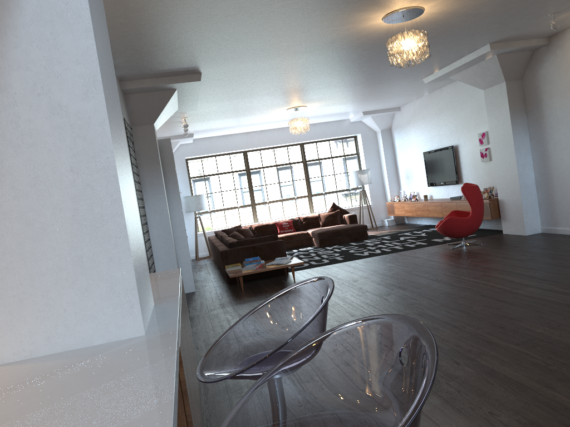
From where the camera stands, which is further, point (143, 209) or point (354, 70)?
point (354, 70)

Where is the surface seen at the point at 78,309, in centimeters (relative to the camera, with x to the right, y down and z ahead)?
(-77, 36, 185)

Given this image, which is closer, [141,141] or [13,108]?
[13,108]

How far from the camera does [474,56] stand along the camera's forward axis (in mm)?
7573

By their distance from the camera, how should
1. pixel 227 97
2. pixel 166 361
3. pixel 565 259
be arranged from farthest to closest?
pixel 227 97 > pixel 565 259 > pixel 166 361

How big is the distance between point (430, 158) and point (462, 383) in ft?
28.9

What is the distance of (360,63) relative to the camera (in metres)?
7.15

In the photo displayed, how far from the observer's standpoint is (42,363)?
172cm

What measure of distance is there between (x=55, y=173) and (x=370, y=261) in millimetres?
6586

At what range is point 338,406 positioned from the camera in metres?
1.15

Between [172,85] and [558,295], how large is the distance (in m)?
4.97

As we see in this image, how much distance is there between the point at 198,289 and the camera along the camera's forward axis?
780cm

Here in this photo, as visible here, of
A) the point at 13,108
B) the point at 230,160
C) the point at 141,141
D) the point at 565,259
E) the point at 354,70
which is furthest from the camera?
the point at 230,160

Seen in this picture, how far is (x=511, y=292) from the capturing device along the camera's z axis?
4853 mm

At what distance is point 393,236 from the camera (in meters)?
10.8

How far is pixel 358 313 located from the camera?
16.2ft

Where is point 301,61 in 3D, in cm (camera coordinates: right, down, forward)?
(22, -201, 651)

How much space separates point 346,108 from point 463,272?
19.9ft

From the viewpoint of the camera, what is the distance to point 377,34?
19.1 feet

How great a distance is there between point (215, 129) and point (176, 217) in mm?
4205

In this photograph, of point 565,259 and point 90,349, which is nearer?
point 90,349

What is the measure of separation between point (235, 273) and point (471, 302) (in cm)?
347

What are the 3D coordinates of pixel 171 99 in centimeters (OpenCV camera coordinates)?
(-156, -156, 677)
